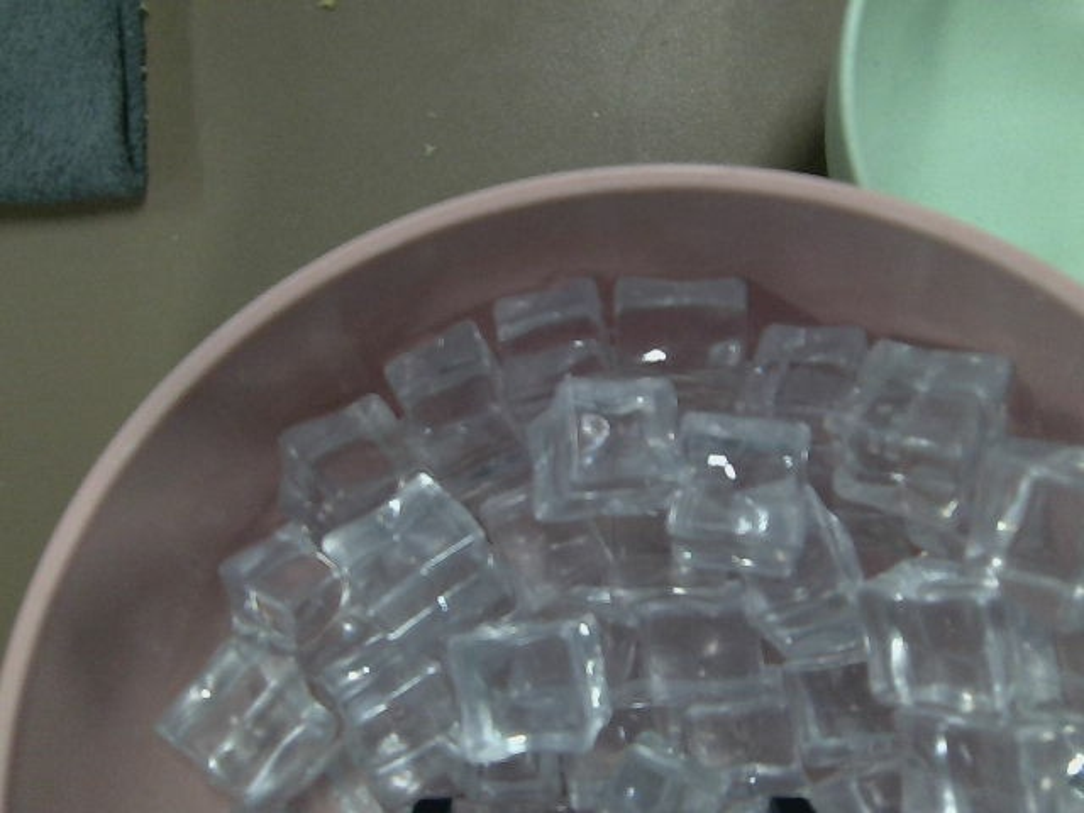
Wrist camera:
Estimate the distance from the camera to the ice at pixel (735, 517).
a: 5.3 cm
b: 14.5 cm
c: 24.0 cm
d: 8.8 cm
b: 14.5 cm
The cube at pixel (529, 678): how wide?
a: 1.4 cm
b: 0.7 cm
c: 0.3 cm
d: 2.8 cm
d: 2.8 cm
Could you tell me the width of the ice at pixel (735, 517)?
a: 2.2 cm
b: 4.4 cm
a: 2.2 cm
What's the straight distance from the ice at pixel (735, 517) over to the cube at pixel (529, 678)?
a: 0.7 cm
b: 2.6 cm
c: 5.1 cm
d: 1.3 cm
c: 5.1 cm
Quick one: depth of the cube at pixel (529, 678)?
a: 15.3 cm
b: 26.8 cm
a: 15.3 cm
